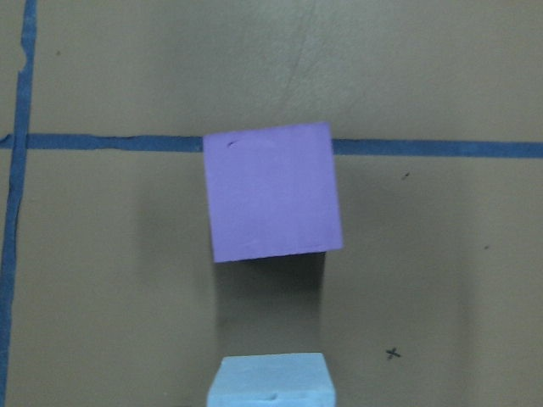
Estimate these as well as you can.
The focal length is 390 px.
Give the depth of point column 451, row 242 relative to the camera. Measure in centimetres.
approximately 24.0 cm
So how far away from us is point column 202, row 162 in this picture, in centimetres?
approximately 24.4 cm
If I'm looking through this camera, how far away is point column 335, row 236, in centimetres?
approximately 18.1 cm
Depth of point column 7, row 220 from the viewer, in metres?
approximately 0.243 m
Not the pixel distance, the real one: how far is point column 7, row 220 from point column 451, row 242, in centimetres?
approximately 27.5 cm
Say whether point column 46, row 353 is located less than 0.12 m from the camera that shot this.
no
